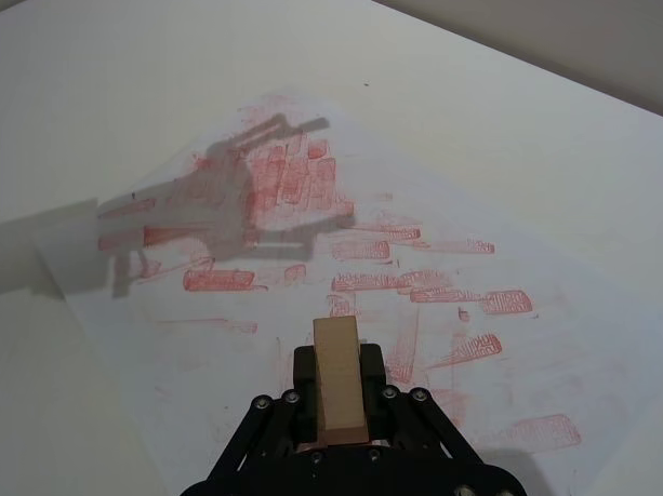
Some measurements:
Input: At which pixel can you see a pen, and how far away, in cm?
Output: I don't see any pen in this image.
Input: Does the photo show a stamp?
Output: yes
